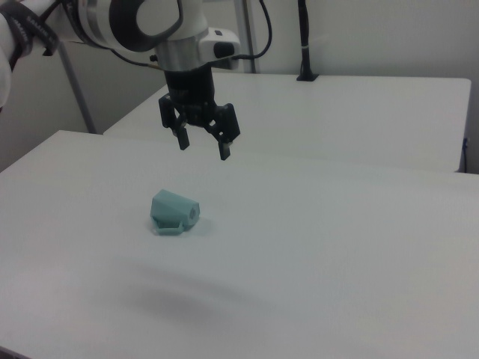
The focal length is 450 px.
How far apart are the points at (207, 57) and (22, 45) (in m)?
0.251
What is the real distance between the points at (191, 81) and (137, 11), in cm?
15.9
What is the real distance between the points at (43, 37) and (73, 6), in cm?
5.7
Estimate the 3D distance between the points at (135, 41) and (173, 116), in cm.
24.7
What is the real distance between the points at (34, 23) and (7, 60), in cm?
13.0
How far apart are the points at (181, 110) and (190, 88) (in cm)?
6.2
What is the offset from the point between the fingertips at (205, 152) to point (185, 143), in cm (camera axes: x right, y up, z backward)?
-3.7, 1.7, -1.7
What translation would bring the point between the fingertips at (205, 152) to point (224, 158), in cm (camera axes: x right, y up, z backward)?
3.6, -1.2, 3.1
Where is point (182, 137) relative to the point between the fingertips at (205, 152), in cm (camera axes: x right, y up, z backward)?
-4.1, 2.7, -0.6
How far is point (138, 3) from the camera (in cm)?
55.4
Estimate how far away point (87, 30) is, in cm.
59.5
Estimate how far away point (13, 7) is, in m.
0.564
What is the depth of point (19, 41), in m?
0.570
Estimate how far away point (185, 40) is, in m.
0.652
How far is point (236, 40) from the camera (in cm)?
68.9
